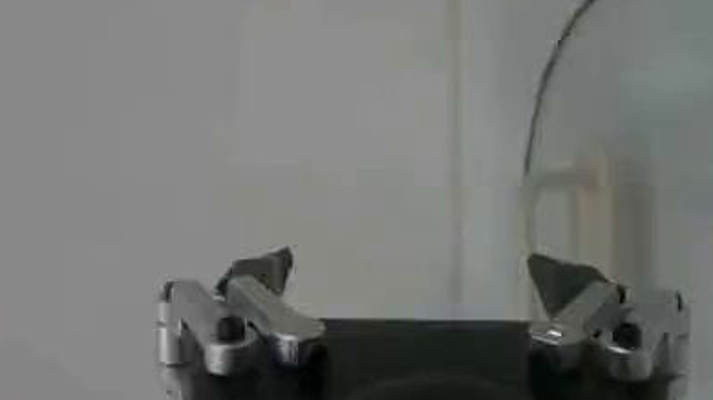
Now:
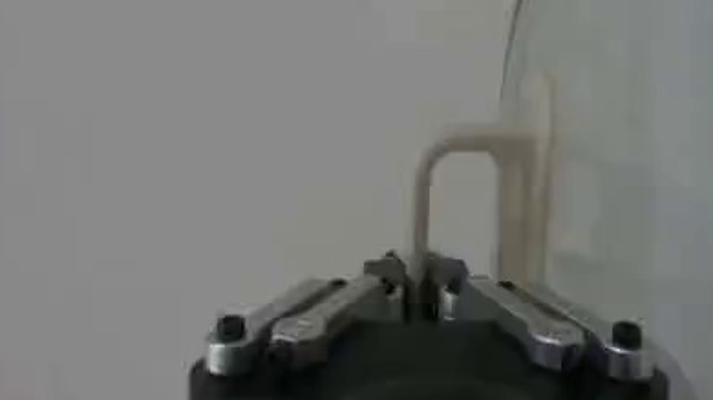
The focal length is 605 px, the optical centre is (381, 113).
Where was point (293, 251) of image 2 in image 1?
[99, 350]
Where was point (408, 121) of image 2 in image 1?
[217, 227]
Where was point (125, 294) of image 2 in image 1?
out of view
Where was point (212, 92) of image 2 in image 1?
[27, 195]
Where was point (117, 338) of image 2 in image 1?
out of view
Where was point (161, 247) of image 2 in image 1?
out of view
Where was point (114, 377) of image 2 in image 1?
out of view
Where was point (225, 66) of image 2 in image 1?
[43, 171]
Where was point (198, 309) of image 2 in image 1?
out of view
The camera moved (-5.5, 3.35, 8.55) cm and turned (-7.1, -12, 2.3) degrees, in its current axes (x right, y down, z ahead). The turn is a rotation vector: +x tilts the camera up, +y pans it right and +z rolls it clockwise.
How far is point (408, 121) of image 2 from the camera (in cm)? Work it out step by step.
Match in image 1: (217, 227)
Lens distortion: small
With the camera's turn undone = (217, 227) rotated by (7.1, 12, -2.3) degrees = (352, 152)
Parallax in x = 352 - 408 = -56 px
Pixels from centre = 352 - 381 = -29 px
Depth = (focal length · move right - pixels from centre · move ahead) / parallax = (605 · (-5.5) - (-29) · 8.55) / (-56) = (-3327.5 - (-247.95)) / (-56) = -3079.55 / (-56) = 55.0 cm
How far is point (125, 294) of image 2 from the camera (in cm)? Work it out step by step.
Match in image 1: out of view, so can't triangulate
Estimated depth ≈ 59.3 cm
